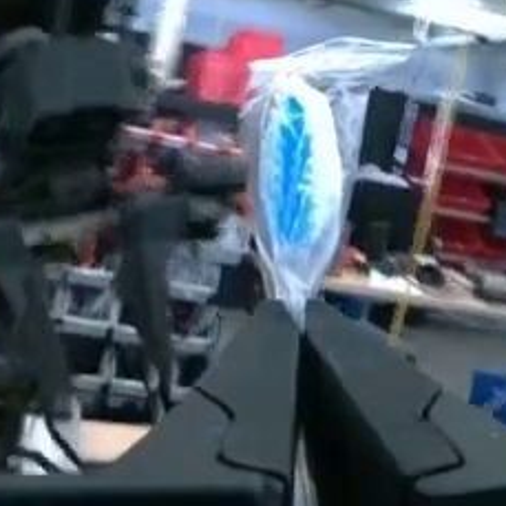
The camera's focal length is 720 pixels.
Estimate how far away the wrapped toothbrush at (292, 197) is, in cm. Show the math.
Physical size ≈ 1.4 cm
Endpoints: (252, 201), (344, 194)
Size in pixels = √((344 - 252)² + (201 - 194)²) = 92 px
Distance = focal length × physical size / size in pixels = 720 × 1.4 / 92 = 11.0 cm
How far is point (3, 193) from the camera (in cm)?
31.8
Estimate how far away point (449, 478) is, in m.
0.056
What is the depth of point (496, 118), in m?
5.024
